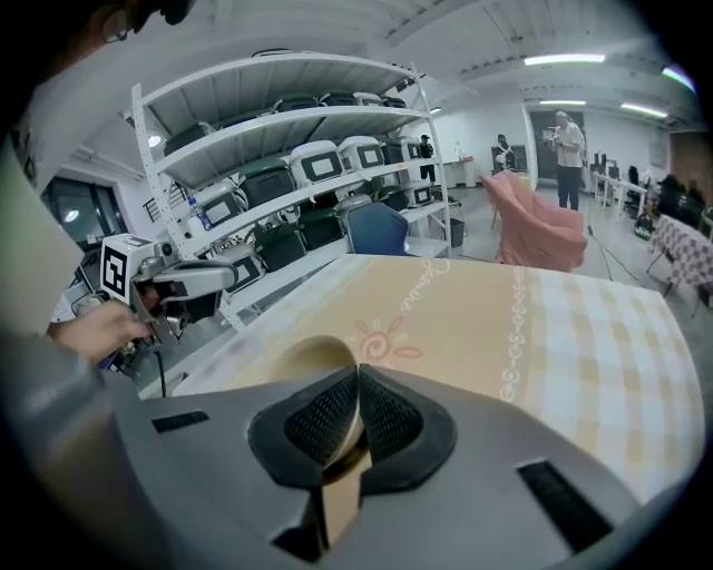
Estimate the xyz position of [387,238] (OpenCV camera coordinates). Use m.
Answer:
(0.180, -0.288, 1.076)

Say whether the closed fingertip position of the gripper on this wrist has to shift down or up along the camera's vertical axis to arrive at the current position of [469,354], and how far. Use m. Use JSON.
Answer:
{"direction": "down", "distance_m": 0.029}

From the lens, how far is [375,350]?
210mm

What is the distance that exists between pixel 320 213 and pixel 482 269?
3.370 ft

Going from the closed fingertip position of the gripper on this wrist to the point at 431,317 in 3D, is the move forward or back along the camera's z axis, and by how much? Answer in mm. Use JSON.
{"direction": "forward", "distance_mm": 119}

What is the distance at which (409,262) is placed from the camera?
0.373 meters

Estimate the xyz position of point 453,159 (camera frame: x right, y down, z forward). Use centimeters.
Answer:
(265.2, -346.7, 374.3)

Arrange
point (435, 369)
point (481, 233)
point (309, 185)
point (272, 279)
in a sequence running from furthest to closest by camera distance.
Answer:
point (481, 233), point (272, 279), point (309, 185), point (435, 369)

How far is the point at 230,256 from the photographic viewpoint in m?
0.803

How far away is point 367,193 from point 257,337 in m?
1.841

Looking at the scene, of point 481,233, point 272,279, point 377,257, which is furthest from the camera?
point 481,233

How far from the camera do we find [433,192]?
5.195 feet

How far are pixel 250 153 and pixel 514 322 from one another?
57.62 inches

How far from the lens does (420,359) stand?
18.0 cm

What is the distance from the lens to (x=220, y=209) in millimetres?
722

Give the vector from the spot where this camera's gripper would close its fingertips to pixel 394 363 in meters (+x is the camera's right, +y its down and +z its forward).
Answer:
(0.049, 0.043, 0.079)

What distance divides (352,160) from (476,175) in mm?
4658

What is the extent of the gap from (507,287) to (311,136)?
145.6 cm

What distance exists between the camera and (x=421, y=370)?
16.8 centimetres

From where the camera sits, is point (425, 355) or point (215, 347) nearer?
point (425, 355)

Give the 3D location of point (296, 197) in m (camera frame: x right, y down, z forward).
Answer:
(-0.319, -0.433, 0.772)

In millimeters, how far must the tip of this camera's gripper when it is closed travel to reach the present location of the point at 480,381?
141

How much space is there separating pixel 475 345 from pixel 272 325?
1.157 ft

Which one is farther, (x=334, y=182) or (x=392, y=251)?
(x=392, y=251)

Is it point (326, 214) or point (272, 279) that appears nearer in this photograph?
point (272, 279)

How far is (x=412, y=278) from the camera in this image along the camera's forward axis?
316mm

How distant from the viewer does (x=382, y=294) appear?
0.998ft
